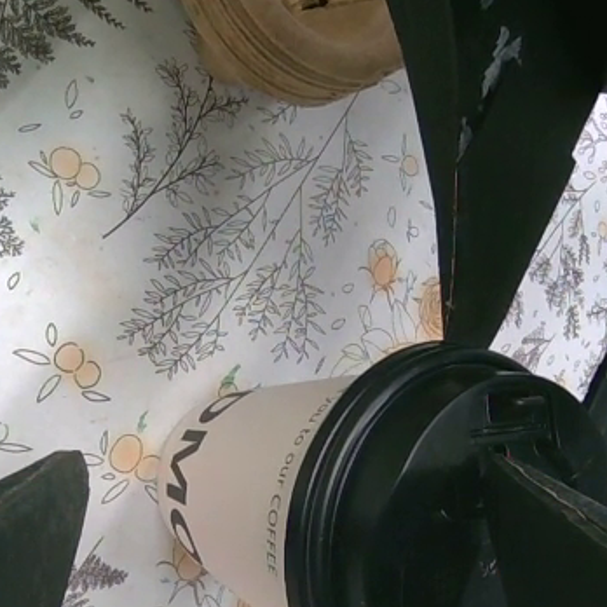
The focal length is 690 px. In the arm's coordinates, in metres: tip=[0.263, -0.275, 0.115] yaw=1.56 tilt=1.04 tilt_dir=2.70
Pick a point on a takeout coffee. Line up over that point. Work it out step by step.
Takeout coffee: pixel (323, 496)
Where the gripper would land: (285, 470)
Gap right in the image ≈ -0.001 m
Gap up in the image ≈ -0.004 m
Image right, in the arm's axes = (cos(yaw), sin(yaw)) = (cos(1.56), sin(1.56)) = (0.011, 1.000)
Image up, in the arm's axes = (-sin(yaw), cos(yaw)) = (-1.000, 0.011)
Move = gap right * image right + gap up * image up = -0.001 * (0.011, 1.000) + (-0.004) * (-1.000, 0.011) = (0.004, -0.001) m
Goal = tip + move = (0.263, -0.275) + (0.004, -0.001) = (0.267, -0.276) m
Length of the move = sqrt(0.004^2 + (-0.001)^2) = 0.004 m
Lined up to begin with (within 0.02 m)? 0.004 < 0.02, so yes
